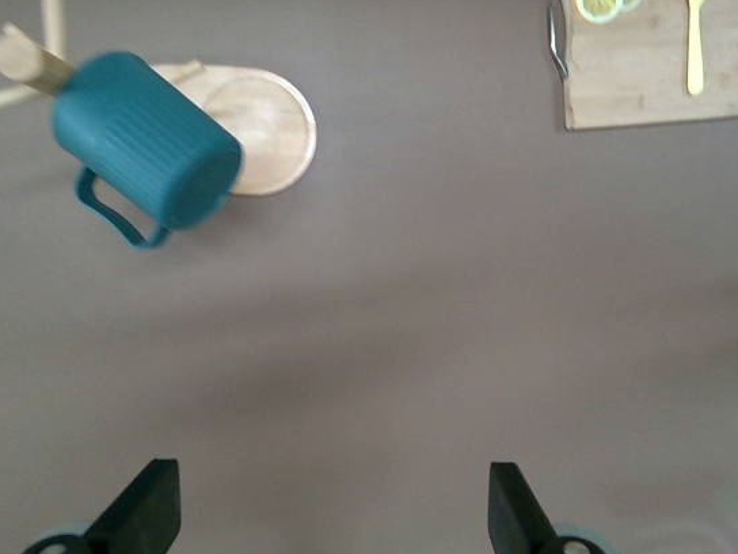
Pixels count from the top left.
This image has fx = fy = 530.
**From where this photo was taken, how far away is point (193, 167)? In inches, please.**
12.7

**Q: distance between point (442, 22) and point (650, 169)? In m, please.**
0.331

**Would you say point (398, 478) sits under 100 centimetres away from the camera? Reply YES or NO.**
YES

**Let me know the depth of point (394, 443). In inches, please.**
26.6

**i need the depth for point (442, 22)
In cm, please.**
60.7

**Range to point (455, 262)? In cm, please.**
65.4

